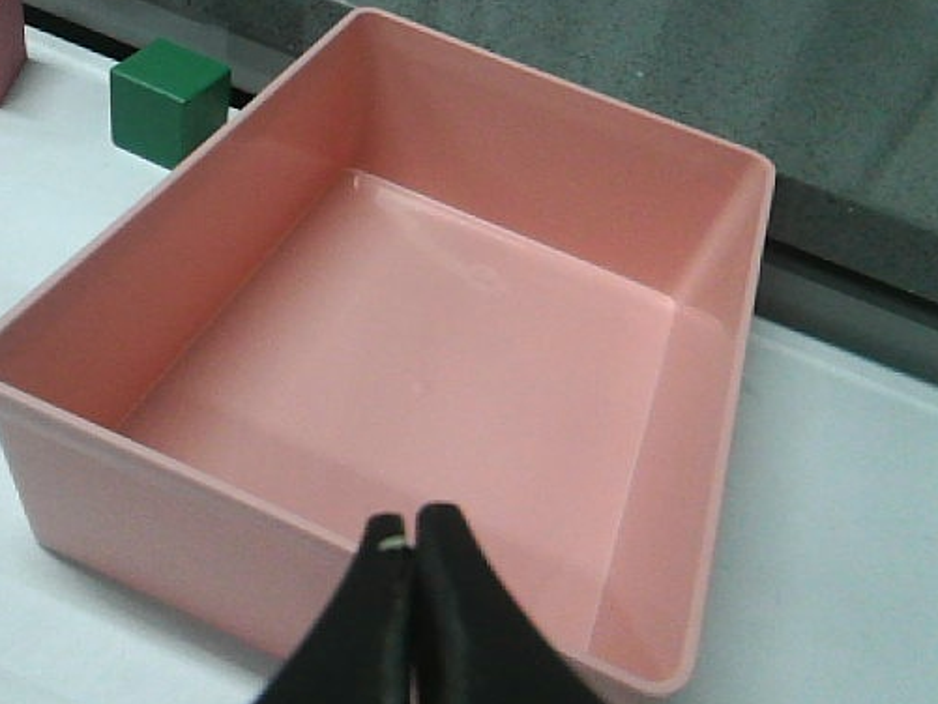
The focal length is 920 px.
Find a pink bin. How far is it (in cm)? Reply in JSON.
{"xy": [455, 276], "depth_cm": 51.9}
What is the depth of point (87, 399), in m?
0.365
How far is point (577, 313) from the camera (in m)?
0.518
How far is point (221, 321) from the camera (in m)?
0.454
